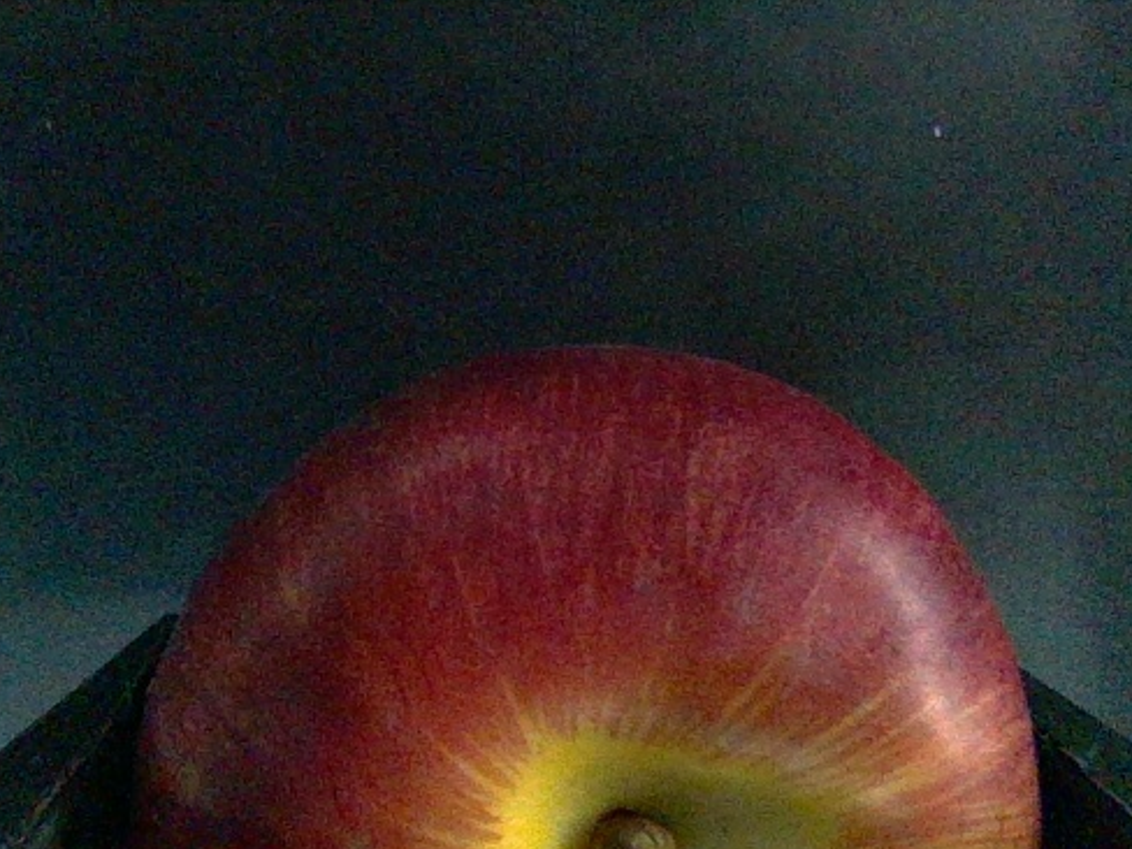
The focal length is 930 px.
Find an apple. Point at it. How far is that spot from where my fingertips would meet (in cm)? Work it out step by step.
Where the fingertips would meet: at (555, 654), depth ≈ 10.0 cm
Apple: at (599, 678), depth ≈ 6.5 cm
Ahead = object depth - fingertip depth = 6.5 - 10.0 = -3.5 cm
Right of the fingertips ≈ 0.0 cm
Down from the fingertips ≈ -0.6 cm
Straight-line distance = √(ahead² + right² + down²) = √((-3.5)² + 0.0² + (-0.6)²) = 3.6 cm
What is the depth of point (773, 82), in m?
0.120
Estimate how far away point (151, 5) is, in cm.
11.9
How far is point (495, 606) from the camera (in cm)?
6.5
